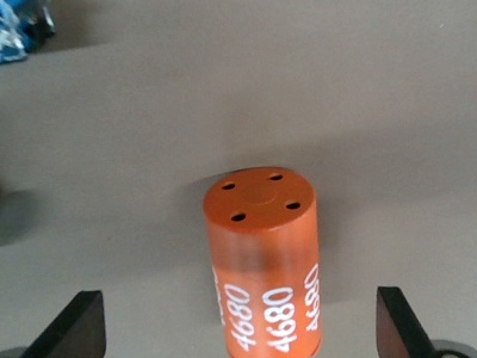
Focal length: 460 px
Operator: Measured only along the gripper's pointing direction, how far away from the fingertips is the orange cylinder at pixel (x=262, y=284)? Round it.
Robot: Looks like 1 cm.
